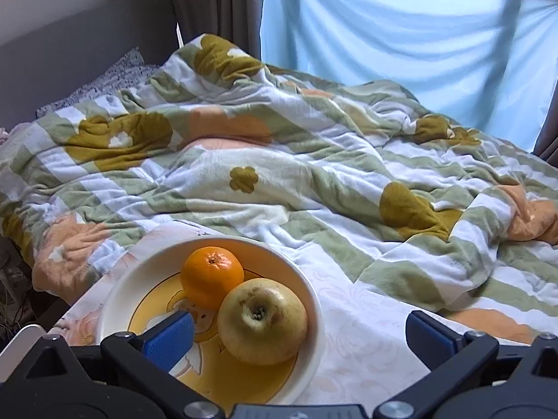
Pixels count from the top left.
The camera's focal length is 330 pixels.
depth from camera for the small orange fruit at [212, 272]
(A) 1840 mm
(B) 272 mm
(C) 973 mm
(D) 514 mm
B

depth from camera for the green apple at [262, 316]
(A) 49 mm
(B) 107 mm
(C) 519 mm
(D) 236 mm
D

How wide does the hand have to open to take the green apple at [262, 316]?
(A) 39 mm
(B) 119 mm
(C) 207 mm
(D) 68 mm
D

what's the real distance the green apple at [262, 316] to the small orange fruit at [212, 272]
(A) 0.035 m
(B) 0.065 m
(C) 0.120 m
B

